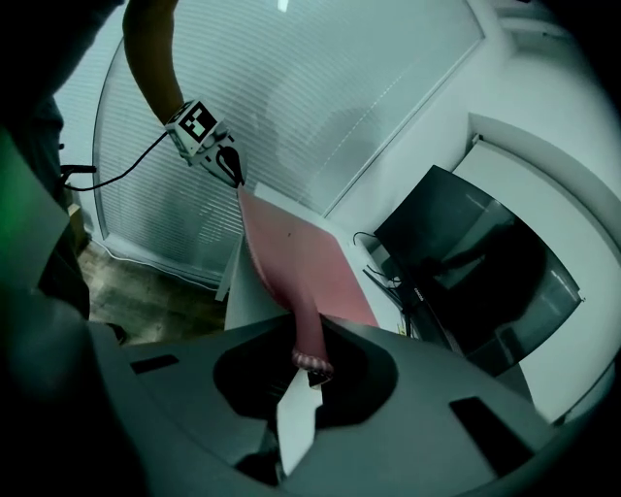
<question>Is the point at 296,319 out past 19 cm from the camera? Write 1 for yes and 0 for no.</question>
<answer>0</answer>
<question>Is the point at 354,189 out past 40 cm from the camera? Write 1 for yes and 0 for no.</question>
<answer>1</answer>
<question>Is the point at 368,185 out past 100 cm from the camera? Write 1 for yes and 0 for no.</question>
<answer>0</answer>
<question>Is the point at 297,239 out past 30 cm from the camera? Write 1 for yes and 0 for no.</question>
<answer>1</answer>
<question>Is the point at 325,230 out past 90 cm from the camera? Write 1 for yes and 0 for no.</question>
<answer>0</answer>
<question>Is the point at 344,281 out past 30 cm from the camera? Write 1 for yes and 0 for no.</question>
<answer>1</answer>
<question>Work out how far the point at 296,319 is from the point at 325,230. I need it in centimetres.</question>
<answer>Approx. 49.3 cm</answer>
